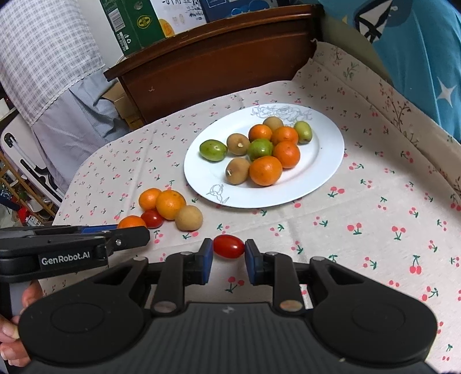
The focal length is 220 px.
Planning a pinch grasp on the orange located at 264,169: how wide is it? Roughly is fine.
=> 34 mm
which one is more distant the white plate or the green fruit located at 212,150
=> the green fruit
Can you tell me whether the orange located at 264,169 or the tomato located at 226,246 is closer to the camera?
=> the tomato
